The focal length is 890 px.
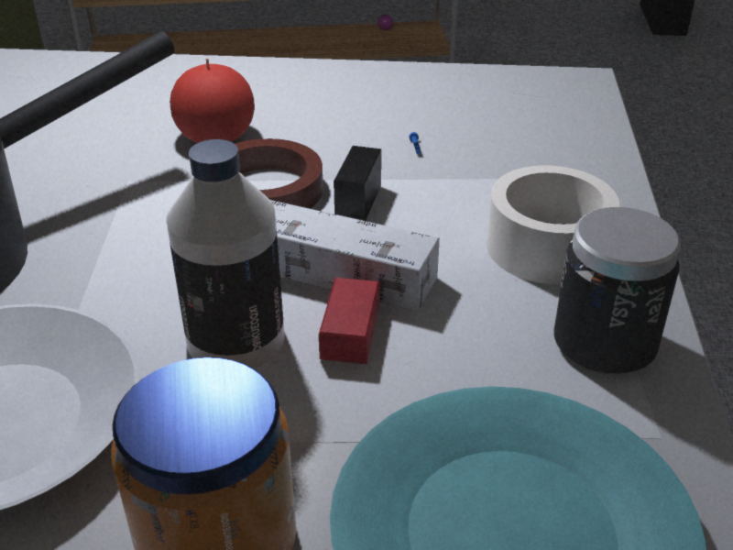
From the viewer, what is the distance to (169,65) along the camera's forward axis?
101.5 cm

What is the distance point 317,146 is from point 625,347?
393mm

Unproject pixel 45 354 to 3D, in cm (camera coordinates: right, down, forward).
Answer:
(-22.1, 5.5, 61.4)

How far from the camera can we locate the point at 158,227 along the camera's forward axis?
2.467 ft

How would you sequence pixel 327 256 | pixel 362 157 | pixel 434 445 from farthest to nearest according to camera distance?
pixel 362 157
pixel 327 256
pixel 434 445

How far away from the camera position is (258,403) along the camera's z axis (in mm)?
445

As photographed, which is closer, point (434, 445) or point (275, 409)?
point (275, 409)

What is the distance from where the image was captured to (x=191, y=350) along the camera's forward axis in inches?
24.36

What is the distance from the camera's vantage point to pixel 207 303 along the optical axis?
57.7 centimetres

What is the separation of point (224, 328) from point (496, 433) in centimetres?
18.8

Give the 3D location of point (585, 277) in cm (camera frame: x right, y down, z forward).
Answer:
(14.0, 0.1, 57.0)

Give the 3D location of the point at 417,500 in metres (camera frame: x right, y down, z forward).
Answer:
(0.030, 0.131, 0.518)

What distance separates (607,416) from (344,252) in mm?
222

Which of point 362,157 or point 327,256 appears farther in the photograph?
point 362,157

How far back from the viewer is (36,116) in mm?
710

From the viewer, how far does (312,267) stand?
677mm

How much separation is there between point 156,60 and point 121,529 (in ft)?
1.37

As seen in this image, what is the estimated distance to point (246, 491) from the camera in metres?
0.42

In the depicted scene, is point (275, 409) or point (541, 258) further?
point (541, 258)

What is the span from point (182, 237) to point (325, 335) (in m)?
0.12

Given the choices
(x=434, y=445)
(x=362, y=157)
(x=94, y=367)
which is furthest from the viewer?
(x=362, y=157)

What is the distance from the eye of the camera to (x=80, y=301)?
0.67 m

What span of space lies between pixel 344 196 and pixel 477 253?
0.12 metres
